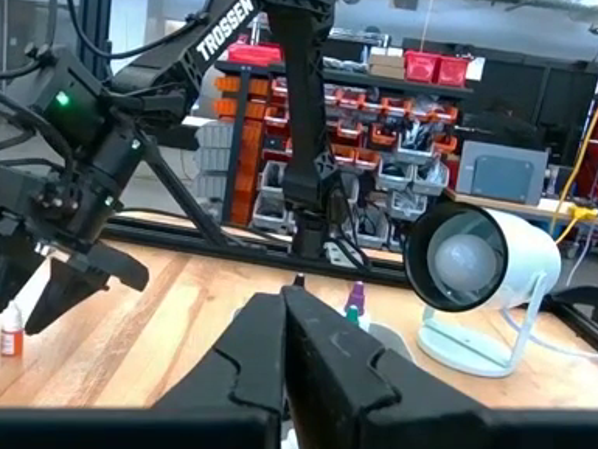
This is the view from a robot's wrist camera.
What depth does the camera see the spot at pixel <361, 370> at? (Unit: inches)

2.7 inches.

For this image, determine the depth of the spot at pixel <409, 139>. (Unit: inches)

90.9 inches.

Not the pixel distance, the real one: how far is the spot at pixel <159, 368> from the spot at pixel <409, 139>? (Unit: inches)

79.5 inches.

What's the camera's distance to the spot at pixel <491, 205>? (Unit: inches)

89.7 inches.

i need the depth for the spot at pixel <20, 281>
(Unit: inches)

17.2 inches.

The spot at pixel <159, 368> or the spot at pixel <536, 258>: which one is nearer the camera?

The spot at pixel <159, 368>.

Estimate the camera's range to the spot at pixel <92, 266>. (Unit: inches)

15.5 inches.

